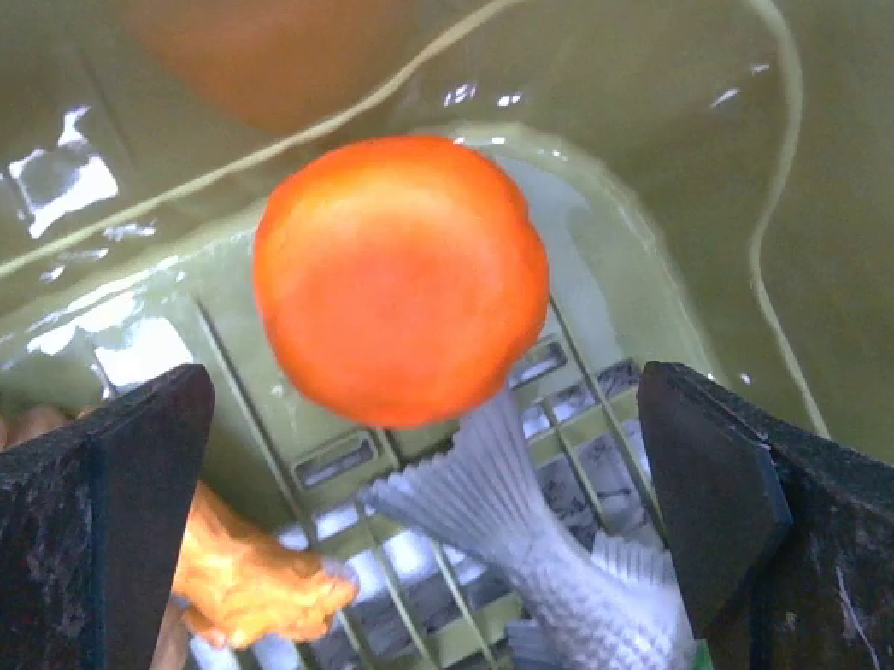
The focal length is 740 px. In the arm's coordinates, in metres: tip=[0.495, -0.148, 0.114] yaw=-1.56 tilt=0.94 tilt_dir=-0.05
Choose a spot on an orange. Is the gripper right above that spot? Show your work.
Orange: pixel (402, 269)
Spot straight below the gripper: (422, 373)
Gap right in the picture ≈ -0.005 m
Gap up in the picture ≈ 0.023 m
Picture right, in the arm's axes = (cos(yaw), sin(yaw)) = (cos(-1.56), sin(-1.56)) = (0.011, -1.000)
Picture up, in the arm's axes = (-sin(yaw), cos(yaw)) = (1.000, 0.011)
Move = gap right · picture right + gap up · picture up = -0.005 · (0.011, -1.000) + 0.023 · (1.000, 0.011) = (0.023, 0.005) m
New position = tip + move = (0.495, -0.148) + (0.023, 0.005) = (0.518, -0.143) m
Length of the move = √(0.023² + 0.005²) = 0.024 m
Lined up (within 0.02 m)? 0.024 ≥ 0.02, so no
